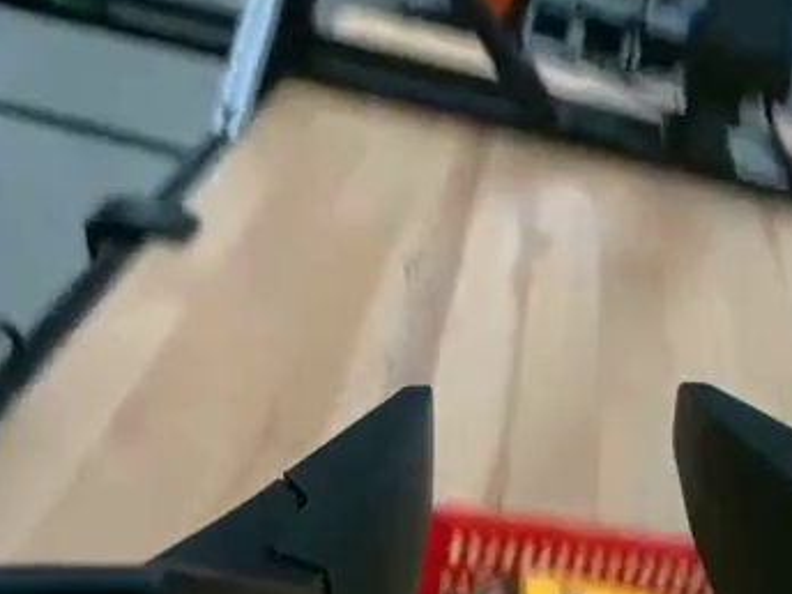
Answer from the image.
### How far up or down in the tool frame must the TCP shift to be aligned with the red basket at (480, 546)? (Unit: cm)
Down by 13.5 cm

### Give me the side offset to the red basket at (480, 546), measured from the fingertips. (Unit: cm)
Left by 1.1 cm

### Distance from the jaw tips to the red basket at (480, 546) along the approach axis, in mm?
Around 132 mm

